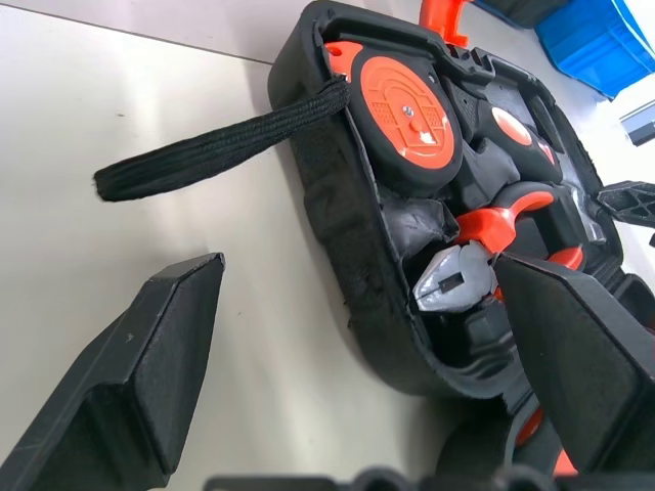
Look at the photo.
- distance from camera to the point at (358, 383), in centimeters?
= 12
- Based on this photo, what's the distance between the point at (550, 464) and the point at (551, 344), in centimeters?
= 7
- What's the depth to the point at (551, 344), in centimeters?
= 8
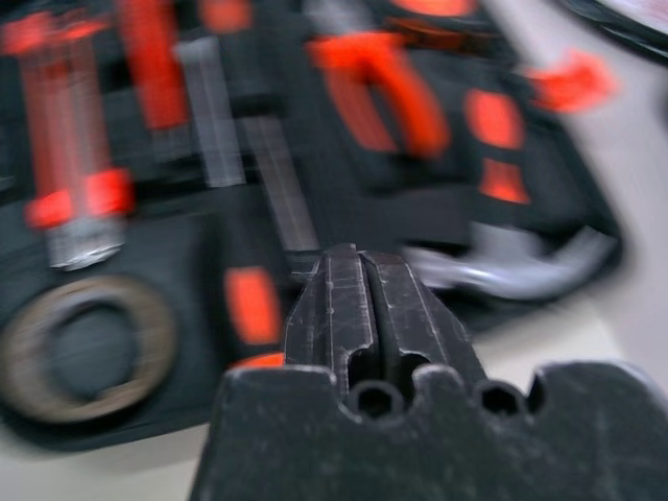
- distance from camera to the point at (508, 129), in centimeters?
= 22
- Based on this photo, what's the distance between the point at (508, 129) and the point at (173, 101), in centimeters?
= 17
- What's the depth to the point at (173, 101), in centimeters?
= 20
